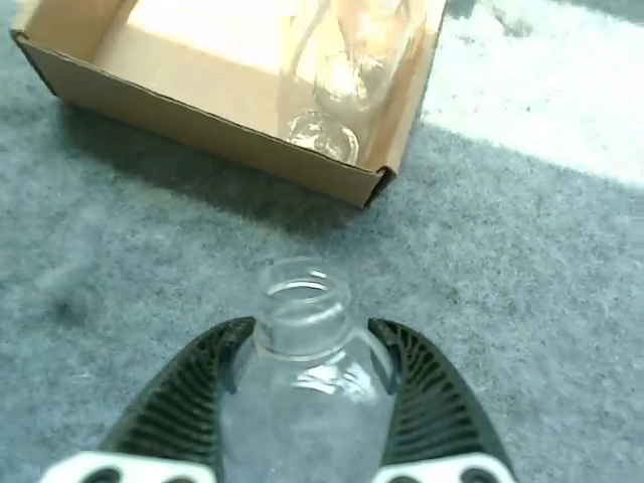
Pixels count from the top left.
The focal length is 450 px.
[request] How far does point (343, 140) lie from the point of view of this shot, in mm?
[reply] 221 mm
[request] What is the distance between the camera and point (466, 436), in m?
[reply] 0.082 m
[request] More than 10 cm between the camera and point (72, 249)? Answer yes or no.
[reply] yes
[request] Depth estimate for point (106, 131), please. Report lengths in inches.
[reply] 8.1 in
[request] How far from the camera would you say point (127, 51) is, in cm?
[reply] 21.9 cm
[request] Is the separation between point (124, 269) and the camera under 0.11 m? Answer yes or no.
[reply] no
